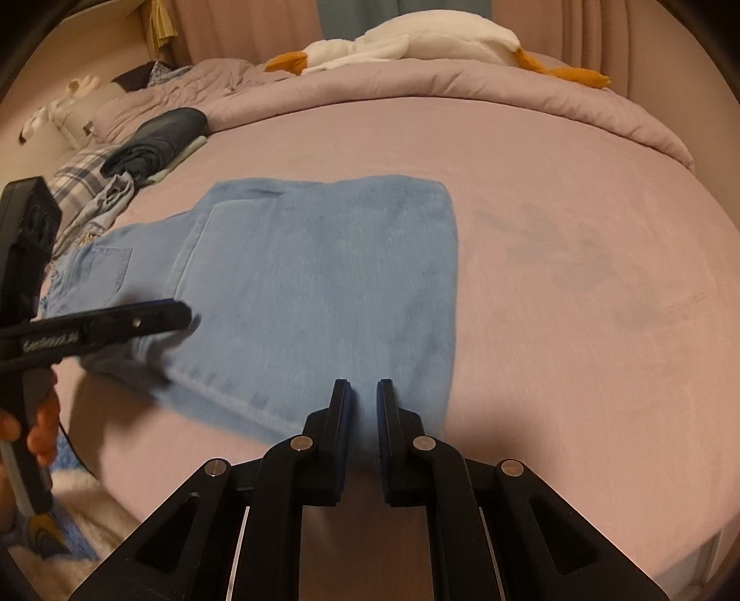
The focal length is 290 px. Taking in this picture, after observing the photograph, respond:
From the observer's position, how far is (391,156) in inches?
10.12

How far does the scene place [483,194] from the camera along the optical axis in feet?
0.653

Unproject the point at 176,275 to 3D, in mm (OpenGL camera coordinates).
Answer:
(-151, 31, -185)

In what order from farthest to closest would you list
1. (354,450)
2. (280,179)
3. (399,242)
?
(280,179)
(399,242)
(354,450)

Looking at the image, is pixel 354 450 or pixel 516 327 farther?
pixel 516 327

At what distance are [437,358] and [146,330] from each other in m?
0.152

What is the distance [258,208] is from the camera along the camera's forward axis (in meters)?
0.207

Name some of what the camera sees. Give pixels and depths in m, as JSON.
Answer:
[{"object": "pink bedsheet", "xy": [578, 278], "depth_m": 0.140}]

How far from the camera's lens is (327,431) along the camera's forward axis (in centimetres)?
8.4

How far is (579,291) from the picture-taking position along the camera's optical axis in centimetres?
13.5

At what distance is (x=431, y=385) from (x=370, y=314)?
0.152 feet

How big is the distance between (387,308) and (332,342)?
0.105 ft

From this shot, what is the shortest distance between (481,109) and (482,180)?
0.891 feet

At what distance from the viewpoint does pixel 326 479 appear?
0.065m

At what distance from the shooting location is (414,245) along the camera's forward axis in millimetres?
163

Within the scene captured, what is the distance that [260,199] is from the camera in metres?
0.215

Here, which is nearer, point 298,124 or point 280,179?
point 280,179

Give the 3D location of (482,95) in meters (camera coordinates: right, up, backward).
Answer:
(0.205, 0.400, -0.371)
